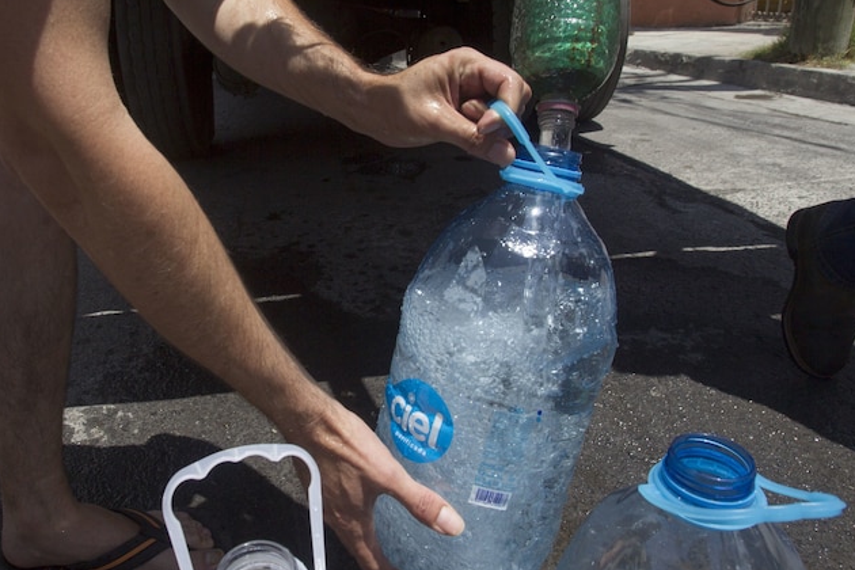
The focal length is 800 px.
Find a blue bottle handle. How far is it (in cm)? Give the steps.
Location: (747, 509)
Edge pixels: (641, 496), (844, 506)
Apparent size = sqrt((844 - 641)^2 + (506 - 496)^2) = 203 px
Actual size: about 11.7 cm
Distance from the camera = focal length * actual size / apparent size = 800 * 11.7 / 203 = 46.1 cm
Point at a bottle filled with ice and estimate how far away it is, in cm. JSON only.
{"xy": [497, 376], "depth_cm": 62.5}
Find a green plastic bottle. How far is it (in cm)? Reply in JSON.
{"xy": [566, 16], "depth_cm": 62.6}
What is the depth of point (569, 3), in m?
0.627
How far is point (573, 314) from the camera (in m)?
0.657
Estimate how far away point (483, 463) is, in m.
0.609
